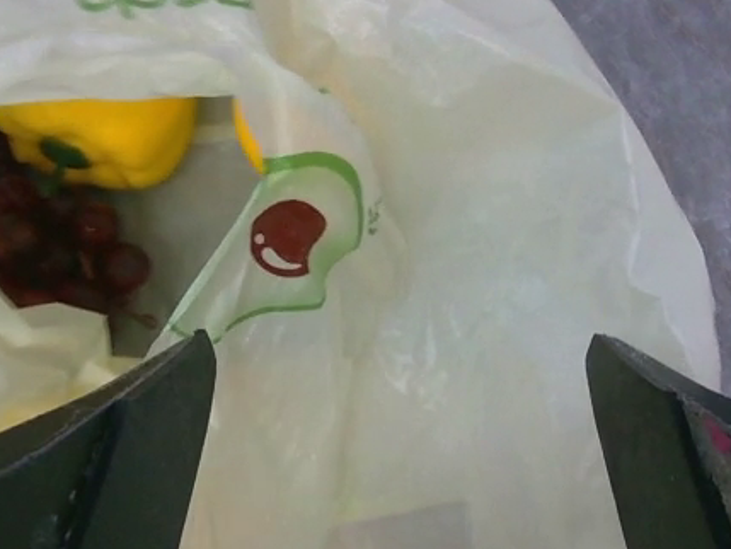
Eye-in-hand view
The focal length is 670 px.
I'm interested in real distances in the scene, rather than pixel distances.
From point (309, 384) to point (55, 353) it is 8.3 cm.
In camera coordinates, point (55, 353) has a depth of 21.1 cm.
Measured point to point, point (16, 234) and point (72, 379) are 8.6 cm apart.
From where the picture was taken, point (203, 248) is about 31.3 cm away.
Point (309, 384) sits 18.7 cm from the camera.
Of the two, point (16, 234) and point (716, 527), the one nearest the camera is point (716, 527).
